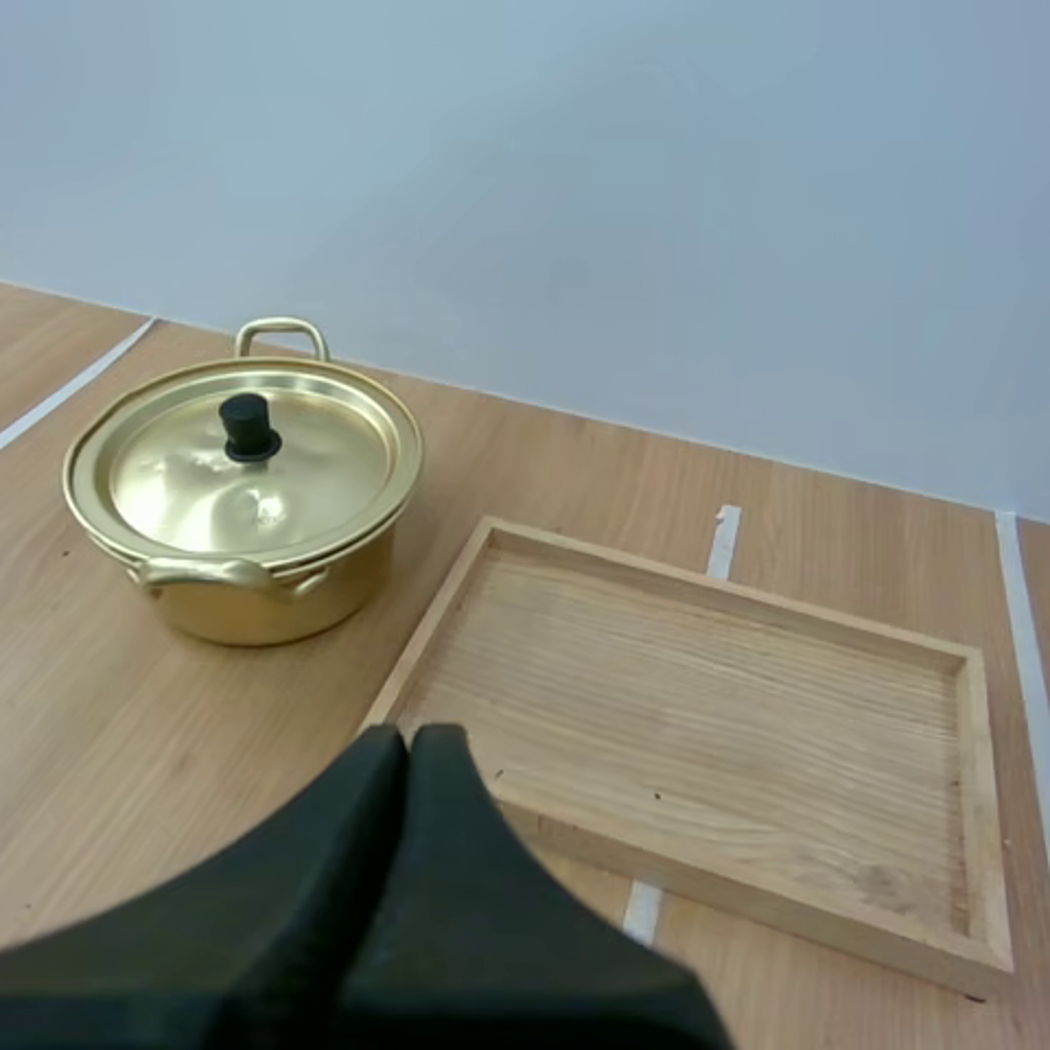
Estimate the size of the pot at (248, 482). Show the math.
Physical size ≈ 15.2 cm
Opposite edges: (160, 379), (367, 600)
Size in pixels = √((367 − 160)² + (600 − 379)²) = 303 px
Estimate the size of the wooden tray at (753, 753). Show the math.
Physical size ≈ 25.3 cm
Opposite edges: (417, 633), (999, 831)
Size in pixels = √((999 − 417)² + (831 − 633)²) = 615 px
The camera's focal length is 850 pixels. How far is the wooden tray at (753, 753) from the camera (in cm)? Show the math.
Distance = focal length × physical size ÷ size in pixels = 850 × 25.3 ÷ 615 = 35.0 cm
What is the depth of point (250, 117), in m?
0.520
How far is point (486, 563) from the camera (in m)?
0.439
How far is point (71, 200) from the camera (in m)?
0.614
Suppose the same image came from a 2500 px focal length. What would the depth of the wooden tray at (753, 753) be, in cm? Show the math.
Distance = focal length × physical size ÷ size in pixels = 2500 × 25.3 ÷ 615 = 102.8 cm
